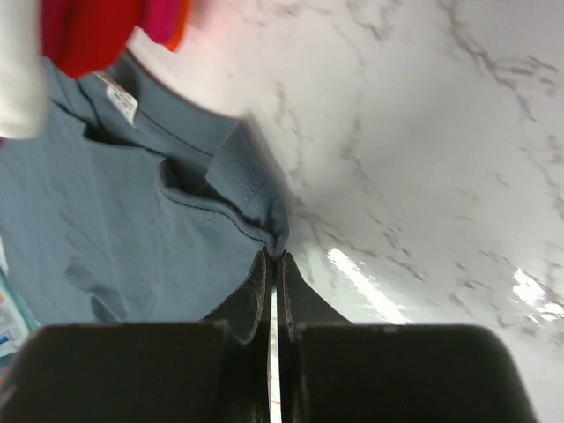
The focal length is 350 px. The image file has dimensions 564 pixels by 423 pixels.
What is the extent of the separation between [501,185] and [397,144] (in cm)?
3.4

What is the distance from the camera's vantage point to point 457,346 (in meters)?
0.032

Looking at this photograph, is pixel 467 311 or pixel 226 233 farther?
pixel 226 233

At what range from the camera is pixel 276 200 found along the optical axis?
0.156 m

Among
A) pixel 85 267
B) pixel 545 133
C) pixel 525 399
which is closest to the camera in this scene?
pixel 525 399

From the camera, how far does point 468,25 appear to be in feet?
0.305

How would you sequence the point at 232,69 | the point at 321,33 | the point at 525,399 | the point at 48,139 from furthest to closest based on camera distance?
the point at 48,139
the point at 232,69
the point at 321,33
the point at 525,399

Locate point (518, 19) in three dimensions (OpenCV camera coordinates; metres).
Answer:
(0.060, -0.049, 0.086)

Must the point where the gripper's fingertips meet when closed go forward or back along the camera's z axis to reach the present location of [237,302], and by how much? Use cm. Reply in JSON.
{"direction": "back", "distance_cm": 5.8}

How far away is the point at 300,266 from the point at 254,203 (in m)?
0.038

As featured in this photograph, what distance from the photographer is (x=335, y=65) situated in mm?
119

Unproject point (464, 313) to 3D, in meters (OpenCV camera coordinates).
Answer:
(0.067, 0.037, 0.125)

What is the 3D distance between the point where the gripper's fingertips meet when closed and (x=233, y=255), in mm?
40

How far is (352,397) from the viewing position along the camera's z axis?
30mm

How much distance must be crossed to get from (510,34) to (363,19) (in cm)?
4.2

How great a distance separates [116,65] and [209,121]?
0.073 metres

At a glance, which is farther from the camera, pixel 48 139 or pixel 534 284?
pixel 48 139

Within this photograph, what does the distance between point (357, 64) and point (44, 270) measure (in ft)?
1.602

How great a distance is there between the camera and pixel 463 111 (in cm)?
10.1

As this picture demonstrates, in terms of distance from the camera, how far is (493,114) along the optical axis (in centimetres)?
9.7

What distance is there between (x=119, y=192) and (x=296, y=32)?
0.175m

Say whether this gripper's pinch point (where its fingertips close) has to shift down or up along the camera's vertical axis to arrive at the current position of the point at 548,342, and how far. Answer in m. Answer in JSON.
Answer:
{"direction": "down", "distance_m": 0.022}

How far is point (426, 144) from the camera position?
4.36 inches

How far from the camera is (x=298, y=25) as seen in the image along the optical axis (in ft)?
0.399

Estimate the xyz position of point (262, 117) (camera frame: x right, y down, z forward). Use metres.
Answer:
(-0.008, -0.040, 0.147)

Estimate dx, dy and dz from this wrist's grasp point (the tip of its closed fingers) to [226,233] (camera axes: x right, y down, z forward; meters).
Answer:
(-0.026, -0.010, 0.029)

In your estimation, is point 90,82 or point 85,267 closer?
point 90,82
